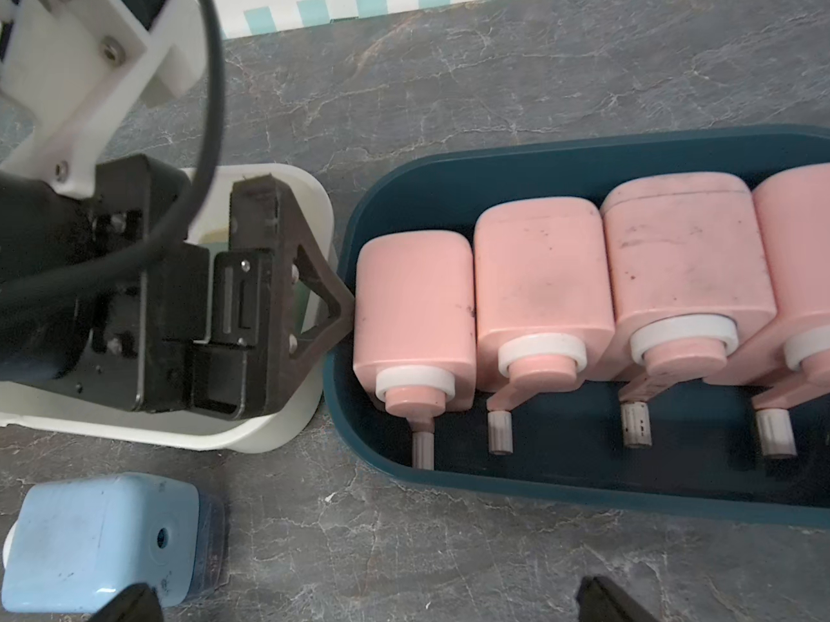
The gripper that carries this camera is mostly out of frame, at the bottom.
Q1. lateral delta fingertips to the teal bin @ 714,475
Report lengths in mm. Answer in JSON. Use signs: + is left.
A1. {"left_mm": -169}

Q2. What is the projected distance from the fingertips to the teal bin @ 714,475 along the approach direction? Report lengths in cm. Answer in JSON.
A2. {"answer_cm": 10.6}

